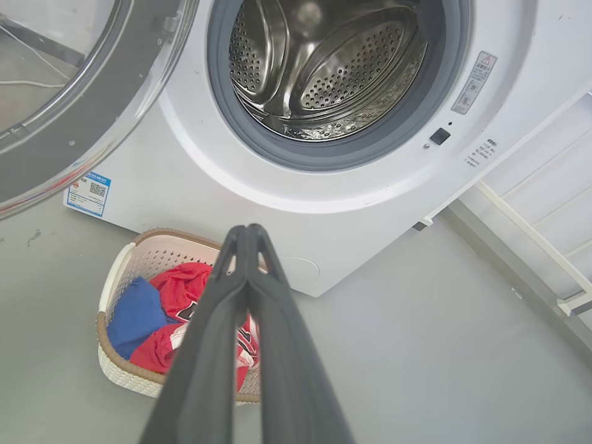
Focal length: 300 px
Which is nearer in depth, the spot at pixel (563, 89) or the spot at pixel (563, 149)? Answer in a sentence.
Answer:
In this photo, of the spot at pixel (563, 89) and the spot at pixel (563, 149), the one closer to the camera is the spot at pixel (563, 89).
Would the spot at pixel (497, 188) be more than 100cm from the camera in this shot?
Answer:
yes
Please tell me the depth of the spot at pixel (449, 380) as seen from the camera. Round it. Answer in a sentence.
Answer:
The spot at pixel (449, 380) appears at a camera distance of 90cm.
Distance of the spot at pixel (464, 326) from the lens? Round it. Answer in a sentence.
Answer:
From where the picture was taken, the spot at pixel (464, 326) is about 113cm away.
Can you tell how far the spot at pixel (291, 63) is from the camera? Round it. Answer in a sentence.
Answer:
The z-distance from the camera to the spot at pixel (291, 63) is 75cm.
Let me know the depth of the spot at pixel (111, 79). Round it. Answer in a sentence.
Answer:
From where the picture was taken, the spot at pixel (111, 79) is about 25cm away.
